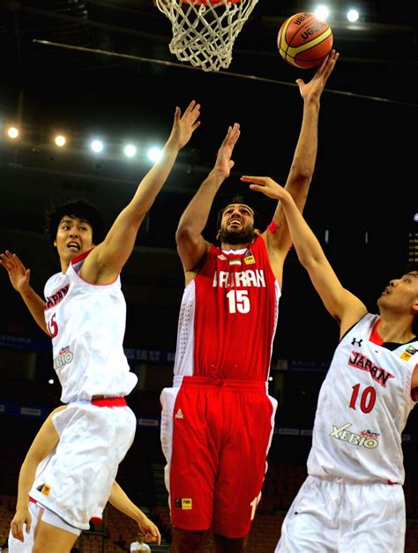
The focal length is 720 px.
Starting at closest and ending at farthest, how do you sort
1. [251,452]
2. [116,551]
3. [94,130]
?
[251,452], [116,551], [94,130]

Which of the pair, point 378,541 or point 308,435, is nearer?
point 378,541

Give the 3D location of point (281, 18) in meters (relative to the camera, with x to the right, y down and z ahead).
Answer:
(1.49, -5.26, 14.73)

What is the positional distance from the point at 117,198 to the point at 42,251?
90.0 inches

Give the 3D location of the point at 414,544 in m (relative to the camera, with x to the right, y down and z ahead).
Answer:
(4.32, 5.63, 15.15)

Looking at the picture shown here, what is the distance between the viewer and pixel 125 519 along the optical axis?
15578 millimetres

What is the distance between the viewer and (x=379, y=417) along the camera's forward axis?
3.82 metres

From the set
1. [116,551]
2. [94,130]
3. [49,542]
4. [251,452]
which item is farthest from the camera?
[94,130]

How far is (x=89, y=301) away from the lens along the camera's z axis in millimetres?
3951

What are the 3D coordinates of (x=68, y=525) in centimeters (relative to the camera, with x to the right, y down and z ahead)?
(-69, 122, 355)

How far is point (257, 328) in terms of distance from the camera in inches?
177

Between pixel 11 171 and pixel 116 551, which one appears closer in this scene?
pixel 116 551

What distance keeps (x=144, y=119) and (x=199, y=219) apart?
13421mm

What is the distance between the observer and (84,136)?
16.7 meters

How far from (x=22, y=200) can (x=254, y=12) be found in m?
7.35

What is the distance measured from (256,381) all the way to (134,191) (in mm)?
13940

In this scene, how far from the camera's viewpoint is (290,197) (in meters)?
4.36

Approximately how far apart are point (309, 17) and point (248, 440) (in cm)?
303

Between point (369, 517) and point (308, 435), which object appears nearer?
point (369, 517)

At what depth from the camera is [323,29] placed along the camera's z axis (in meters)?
5.13

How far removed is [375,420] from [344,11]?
12421 millimetres

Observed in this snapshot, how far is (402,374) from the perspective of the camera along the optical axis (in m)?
3.88

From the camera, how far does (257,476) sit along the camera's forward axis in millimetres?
4215
